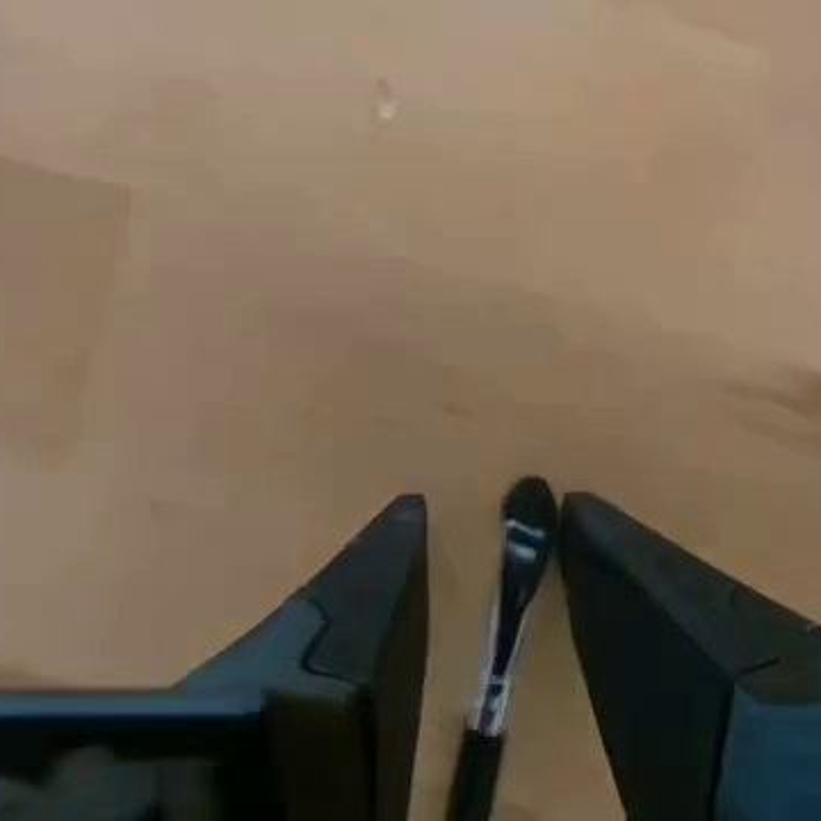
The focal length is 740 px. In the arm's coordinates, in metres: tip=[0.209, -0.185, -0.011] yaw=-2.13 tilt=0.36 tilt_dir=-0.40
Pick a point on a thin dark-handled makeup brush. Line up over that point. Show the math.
Thin dark-handled makeup brush: pixel (530, 511)
Where the gripper would land: (508, 525)
Offset right in the image ≈ 0.003 m
Offset up in the image ≈ 0.002 m
Image right, in the arm's axes = (cos(yaw), sin(yaw)) = (cos(-2.13), sin(-2.13)) = (-0.531, -0.848)
Image up, in the arm's axes = (-sin(yaw), cos(yaw)) = (0.848, -0.531)
Move = offset right × image right + offset up × image up = 0.003 × (-0.531, -0.848) + 0.002 × (0.848, -0.531) = (0.000, -0.004) m
New position = tip + move = (0.209, -0.185) + (0.000, -0.004) = (0.209, -0.189) m
Length of the move = √(0.000² + (-0.004)²) = 0.004 m
Lined up before moving (within 0.02 m)? 0.004 < 0.02, so yes
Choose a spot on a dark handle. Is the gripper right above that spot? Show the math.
Dark handle: pixel (475, 776)
Where the gripper would land: (508, 525)
Offset right in the image ≈ -0.005 m
Offset up in the image ≈ -0.040 m
Image right, in the arm's axes = (cos(yaw), sin(yaw)) = (cos(-2.13), sin(-2.13)) = (-0.531, -0.848)
Image up, in the arm's axes = (-sin(yaw), cos(yaw)) = (0.848, -0.531)
Move = offset right × image right + offset up × image up = -0.005 × (-0.531, -0.848) + (-0.040) × (0.848, -0.531) = (-0.031, 0.025) m
New position = tip + move = (0.209, -0.185) + (-0.031, 0.025) = (0.178, -0.160) m
Length of the move = √((-0.031)² + 0.025²) = 0.040 m
Lined up (within 0.02 m)? 0.040 ≥ 0.02, so no
